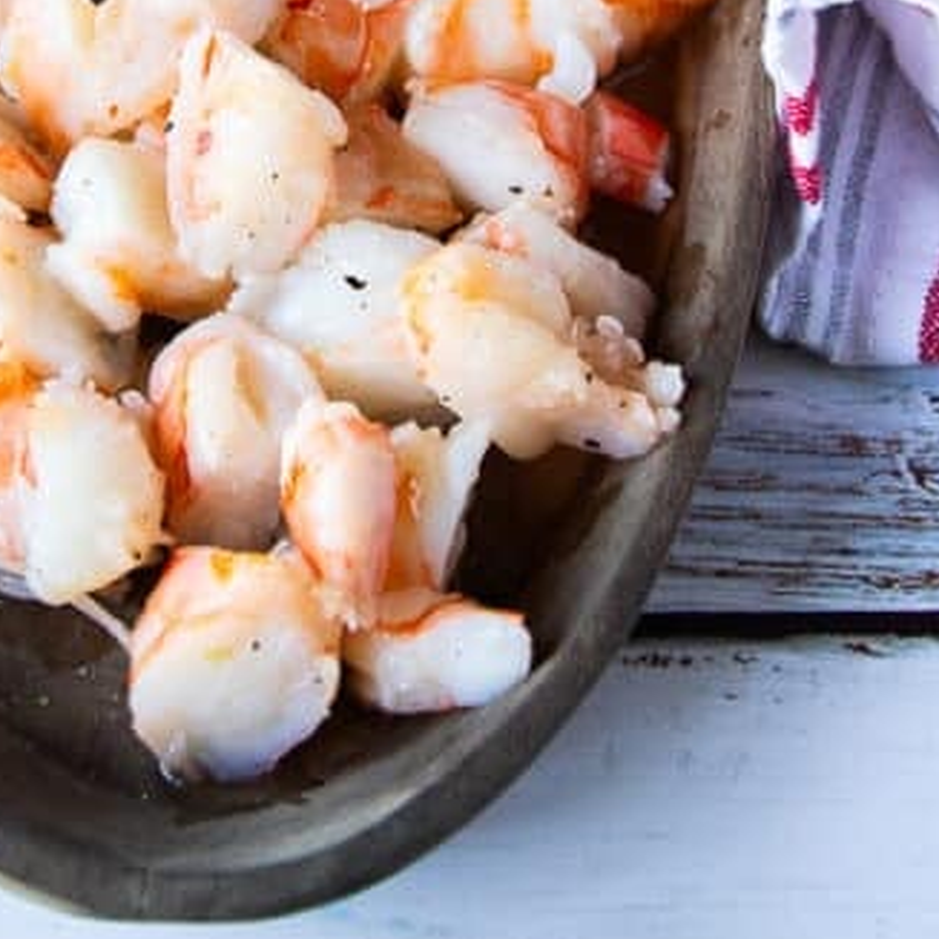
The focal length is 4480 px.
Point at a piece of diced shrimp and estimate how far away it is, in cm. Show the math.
Pixel: (245, 159)
Opposite edges: (239, 41), (257, 274)
Size in pixels = √((257 - 239)² + (274 - 41)²) = 234 px
Actual size ≈ 3.1 cm
Distance = focal length · actual size / size in pixels = 4480 · 3.1 / 234 = 59.4 cm
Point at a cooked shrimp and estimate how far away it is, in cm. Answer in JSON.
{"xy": [122, 27], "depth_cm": 62.3}
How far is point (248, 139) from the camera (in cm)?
59.8
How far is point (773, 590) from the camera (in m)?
0.63
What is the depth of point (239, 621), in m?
0.57
